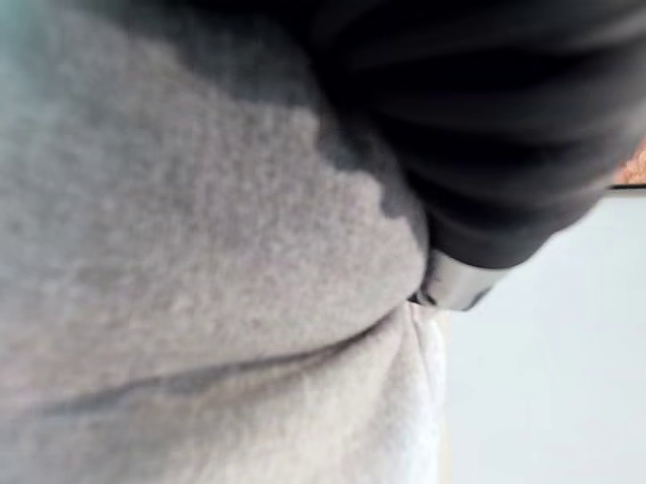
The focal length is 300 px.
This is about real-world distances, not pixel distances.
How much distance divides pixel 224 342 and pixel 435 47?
0.064 m

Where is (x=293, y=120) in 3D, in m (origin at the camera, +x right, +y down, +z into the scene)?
(-0.007, -0.024, 0.055)

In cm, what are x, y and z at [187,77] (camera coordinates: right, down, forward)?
(-2.2, -2.7, 4.7)

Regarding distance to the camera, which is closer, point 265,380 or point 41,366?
point 41,366

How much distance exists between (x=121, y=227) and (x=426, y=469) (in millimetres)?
108

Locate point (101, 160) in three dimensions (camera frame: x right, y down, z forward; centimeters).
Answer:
(-3.3, -1.3, 4.4)

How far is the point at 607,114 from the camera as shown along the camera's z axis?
0.144ft

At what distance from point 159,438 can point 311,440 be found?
0.115 ft

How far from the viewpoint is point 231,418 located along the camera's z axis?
66 mm

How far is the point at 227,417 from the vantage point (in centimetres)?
6.6

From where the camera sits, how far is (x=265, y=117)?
0.053m

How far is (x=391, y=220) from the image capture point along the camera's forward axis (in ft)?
0.223

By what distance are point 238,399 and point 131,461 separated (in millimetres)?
21

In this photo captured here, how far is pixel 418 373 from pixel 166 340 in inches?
2.89

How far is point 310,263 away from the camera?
6.4 cm

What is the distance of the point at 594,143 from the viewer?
4.7 cm

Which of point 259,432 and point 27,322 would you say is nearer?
point 27,322

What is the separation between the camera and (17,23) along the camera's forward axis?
3.6 cm

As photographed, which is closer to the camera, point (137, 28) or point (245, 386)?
point (137, 28)

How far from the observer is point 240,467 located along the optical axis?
0.066 m
